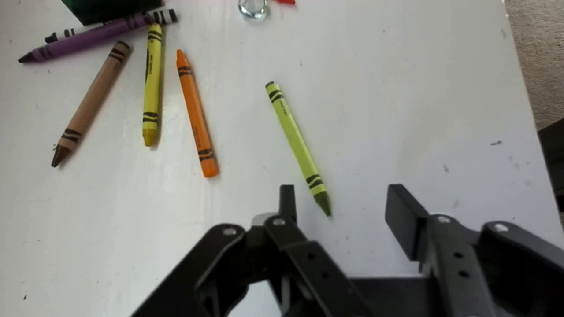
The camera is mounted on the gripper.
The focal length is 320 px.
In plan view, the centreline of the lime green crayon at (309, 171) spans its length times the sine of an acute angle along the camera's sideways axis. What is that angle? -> Roughly 21 degrees.
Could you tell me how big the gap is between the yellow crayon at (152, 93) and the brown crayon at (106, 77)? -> Roughly 14 mm.
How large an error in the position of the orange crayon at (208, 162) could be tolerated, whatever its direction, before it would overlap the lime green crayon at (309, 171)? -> Roughly 43 mm.
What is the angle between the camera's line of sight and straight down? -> Roughly 18 degrees.
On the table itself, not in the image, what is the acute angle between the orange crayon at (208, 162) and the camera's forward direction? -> Roughly 16 degrees.
